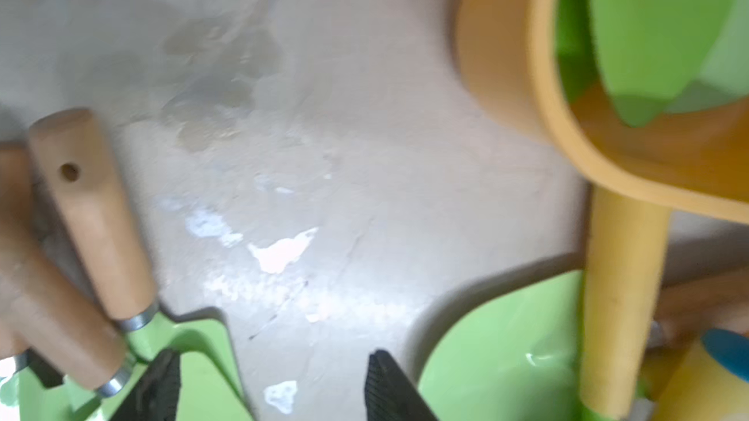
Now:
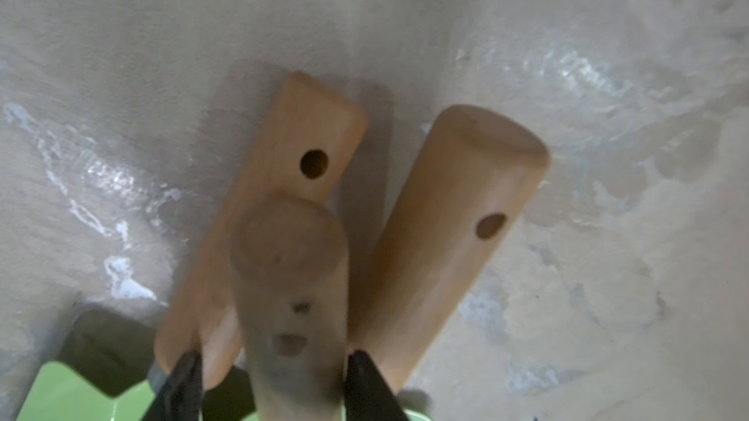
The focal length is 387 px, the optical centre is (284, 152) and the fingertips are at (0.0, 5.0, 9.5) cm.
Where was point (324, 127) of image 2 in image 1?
out of view
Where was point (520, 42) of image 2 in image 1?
[106, 54]
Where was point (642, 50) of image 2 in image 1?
[181, 17]
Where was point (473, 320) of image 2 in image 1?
[206, 235]
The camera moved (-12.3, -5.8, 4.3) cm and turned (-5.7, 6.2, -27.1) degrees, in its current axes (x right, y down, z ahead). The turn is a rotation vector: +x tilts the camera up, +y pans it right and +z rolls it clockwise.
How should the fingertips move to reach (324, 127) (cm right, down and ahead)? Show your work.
Same point in image 1: out of view, so can't triangulate
Estimated depth ≈ 8.4 cm
Right of the camera = (x − centre x) × depth ÷ focal length = (324 − 284) × 8.4 ÷ 387 = 0.9 cm
Down from the camera = (y − centre y) × depth ÷ focal length = (127 − 152) × 8.4 ÷ 387 = -0.5 cm
From the fingertips = (right, down, depth) − fingertips = (0.9, -0.5, 8.4) − (0.0, 5.0, 9.5) = (0.9, -5.5, -1.1) cm
Between the fingers? no
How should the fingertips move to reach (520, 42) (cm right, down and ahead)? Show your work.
Same point in image 1: (106, 54)
Lens distortion: small
Corrected for the turn = (106, 54) rotated by (5.7, -6.2, 27.1) degrees = (127, -82)
Parallax in x = 127 − 520 = -393 px
Pixels from centre = 127 − 284 = -157 px
Depth = (focal length × move right − pixels from centre × move ahead) ÷ parallax = (387 × (-12.3) − (-157) × 4.3) ÷ (-393) = (-4760.1 − (-675.1)) ÷ (-393) = -4085 ÷ (-393) = 10.4 cm
Right of the camera ≈ 6.4 cm
Down from the camera ≈ -2.8 cm
From the fingertips = (right, down, depth) − fingertips = (6.4, -2.8, 10.4) − (0.0, 5.0, 9.5) = (6.4, -7.8, 0.9) cm
Between the fingers? no
